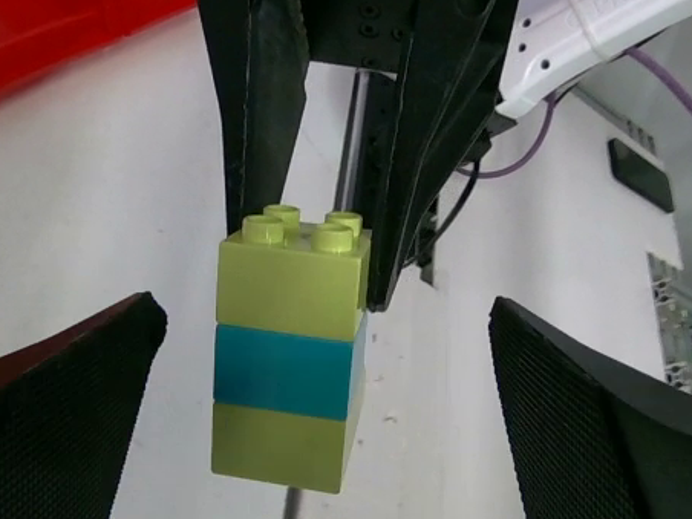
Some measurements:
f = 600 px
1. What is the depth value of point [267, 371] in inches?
roughly 5.2 inches
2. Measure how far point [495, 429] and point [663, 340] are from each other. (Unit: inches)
roughly 14.1 inches
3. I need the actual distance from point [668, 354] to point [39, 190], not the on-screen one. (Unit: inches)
roughly 29.4 inches
